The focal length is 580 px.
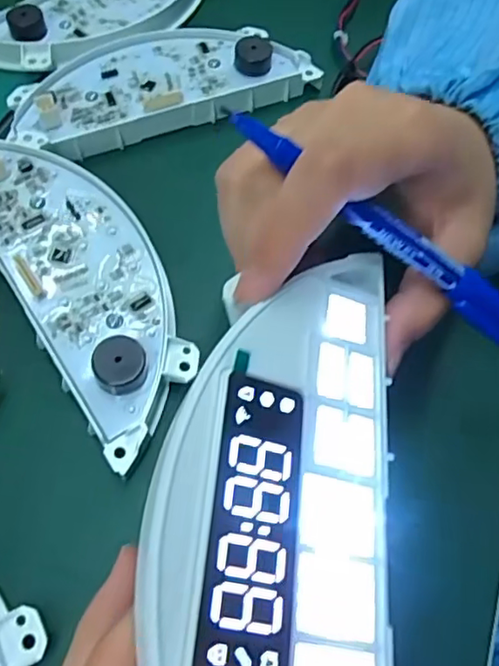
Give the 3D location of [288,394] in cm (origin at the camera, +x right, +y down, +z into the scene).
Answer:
(1.0, 1.6, 16.0)

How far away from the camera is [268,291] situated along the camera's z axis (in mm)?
167

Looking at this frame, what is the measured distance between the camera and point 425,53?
0.831 feet

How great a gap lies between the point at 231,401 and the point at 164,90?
0.732 ft

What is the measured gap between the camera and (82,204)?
266 mm

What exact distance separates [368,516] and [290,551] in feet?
0.089

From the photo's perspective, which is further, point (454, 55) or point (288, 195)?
point (454, 55)

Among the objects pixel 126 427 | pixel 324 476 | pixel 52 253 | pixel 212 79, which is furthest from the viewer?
pixel 212 79

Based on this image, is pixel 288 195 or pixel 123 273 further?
pixel 123 273

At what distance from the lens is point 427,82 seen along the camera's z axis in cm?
23.6

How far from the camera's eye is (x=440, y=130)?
0.181 m

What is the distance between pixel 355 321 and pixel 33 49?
0.843 feet

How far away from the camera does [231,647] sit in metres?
0.130

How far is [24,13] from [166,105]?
0.105 m

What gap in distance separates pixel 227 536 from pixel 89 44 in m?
0.293

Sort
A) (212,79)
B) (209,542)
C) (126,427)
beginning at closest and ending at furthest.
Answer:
(209,542) < (126,427) < (212,79)

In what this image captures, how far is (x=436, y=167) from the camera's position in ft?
0.608

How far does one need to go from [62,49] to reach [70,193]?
0.111m

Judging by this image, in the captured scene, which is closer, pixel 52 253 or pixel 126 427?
pixel 126 427

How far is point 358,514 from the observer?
6.29 inches

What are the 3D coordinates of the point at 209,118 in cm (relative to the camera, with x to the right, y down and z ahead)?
(-2.2, -12.0, 31.3)

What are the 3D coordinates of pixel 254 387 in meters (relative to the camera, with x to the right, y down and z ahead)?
(0.001, 0.014, 0.156)

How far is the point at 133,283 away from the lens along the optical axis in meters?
0.253
